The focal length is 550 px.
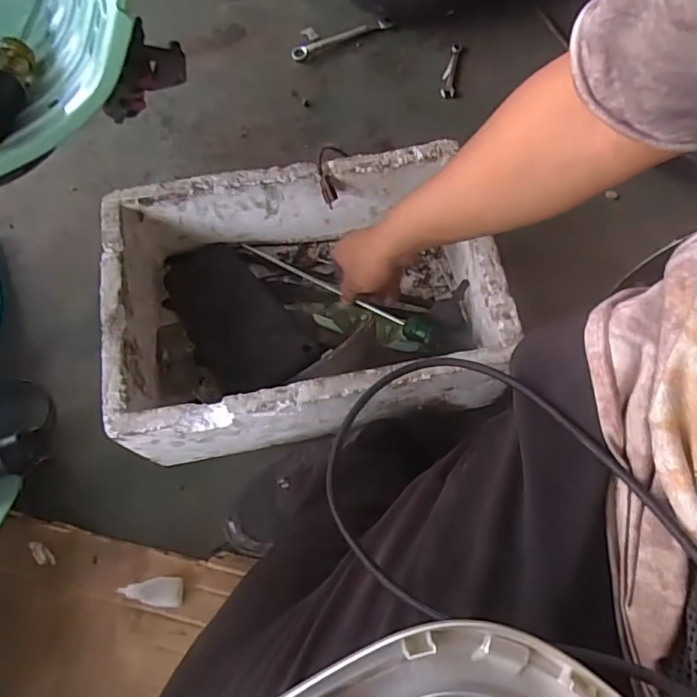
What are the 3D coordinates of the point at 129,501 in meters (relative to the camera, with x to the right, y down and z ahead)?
(-0.271, 0.190, 0.684)

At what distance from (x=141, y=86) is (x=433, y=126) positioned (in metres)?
0.435

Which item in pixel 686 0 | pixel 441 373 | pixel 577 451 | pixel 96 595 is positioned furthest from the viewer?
pixel 96 595

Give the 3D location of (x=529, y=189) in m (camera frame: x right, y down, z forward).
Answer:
(0.135, -0.118, 0.406)

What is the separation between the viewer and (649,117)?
11.97 inches

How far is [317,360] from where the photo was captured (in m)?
0.679

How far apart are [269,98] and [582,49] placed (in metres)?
0.709

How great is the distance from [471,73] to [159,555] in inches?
34.98

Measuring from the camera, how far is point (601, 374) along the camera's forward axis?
300 mm

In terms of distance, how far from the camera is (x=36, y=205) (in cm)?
84.4

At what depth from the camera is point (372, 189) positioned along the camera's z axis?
71.9 centimetres

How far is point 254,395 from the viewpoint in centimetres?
57.1

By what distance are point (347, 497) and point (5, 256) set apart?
657 millimetres

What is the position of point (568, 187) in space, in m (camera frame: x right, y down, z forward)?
(0.159, -0.116, 0.393)

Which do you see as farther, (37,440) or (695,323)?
(37,440)

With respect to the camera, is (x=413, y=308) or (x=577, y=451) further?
(x=413, y=308)

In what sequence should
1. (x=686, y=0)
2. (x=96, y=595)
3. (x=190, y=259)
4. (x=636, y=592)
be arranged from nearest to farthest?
(x=686, y=0) → (x=636, y=592) → (x=96, y=595) → (x=190, y=259)

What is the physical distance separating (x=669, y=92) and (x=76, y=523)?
28.25 inches

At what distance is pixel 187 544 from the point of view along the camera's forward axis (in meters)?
0.667

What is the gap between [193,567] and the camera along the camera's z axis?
25.59 inches

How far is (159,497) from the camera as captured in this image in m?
0.688

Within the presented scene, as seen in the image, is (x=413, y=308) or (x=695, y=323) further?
(x=413, y=308)

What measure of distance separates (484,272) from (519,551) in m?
0.395
